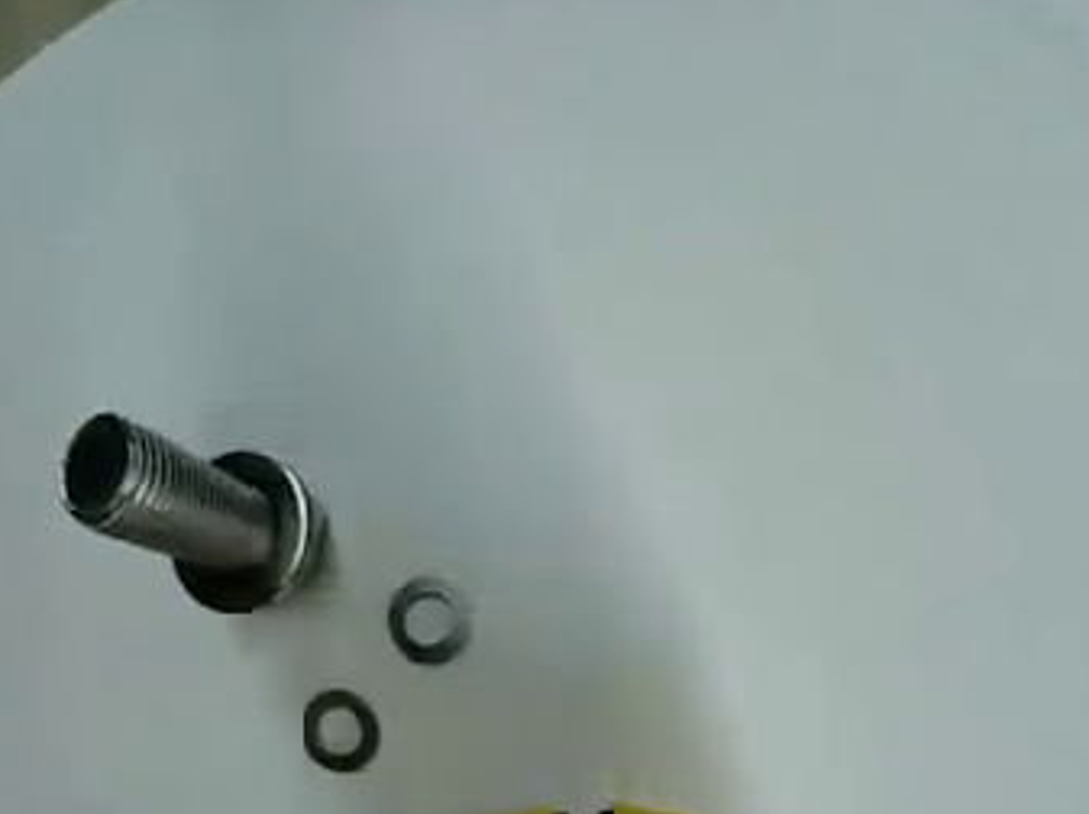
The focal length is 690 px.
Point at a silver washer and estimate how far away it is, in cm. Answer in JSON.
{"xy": [428, 621], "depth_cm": 14.8}
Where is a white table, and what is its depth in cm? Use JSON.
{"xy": [929, 318], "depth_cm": 16.1}
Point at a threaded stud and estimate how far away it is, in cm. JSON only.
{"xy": [159, 502], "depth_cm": 9.6}
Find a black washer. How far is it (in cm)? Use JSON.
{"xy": [337, 728], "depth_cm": 14.3}
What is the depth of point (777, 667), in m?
0.143
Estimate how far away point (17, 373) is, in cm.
17.0
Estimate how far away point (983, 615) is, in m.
0.143
